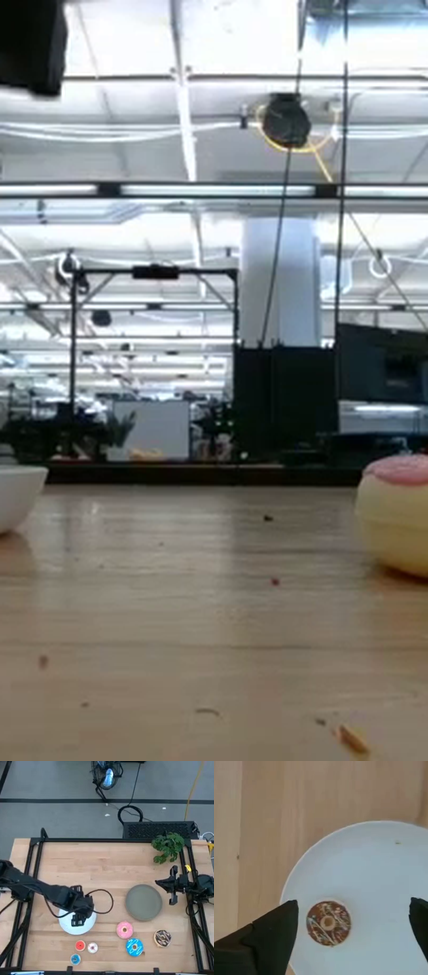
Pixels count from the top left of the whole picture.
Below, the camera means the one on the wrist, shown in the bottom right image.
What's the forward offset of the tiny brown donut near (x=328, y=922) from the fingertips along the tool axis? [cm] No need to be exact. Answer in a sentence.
For the fingertips to be even with the tiny brown donut near (x=328, y=922), the arm must advance 7 cm.
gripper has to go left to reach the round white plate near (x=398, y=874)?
No.
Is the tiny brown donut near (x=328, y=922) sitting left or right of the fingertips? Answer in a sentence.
With respect to the fingers, the tiny brown donut near (x=328, y=922) is located on the left.
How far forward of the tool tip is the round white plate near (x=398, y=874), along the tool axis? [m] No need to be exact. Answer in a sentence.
The forward offset of the round white plate near (x=398, y=874) from the gripper's fingertips along the gripper's pointing direction is 0.08 m.
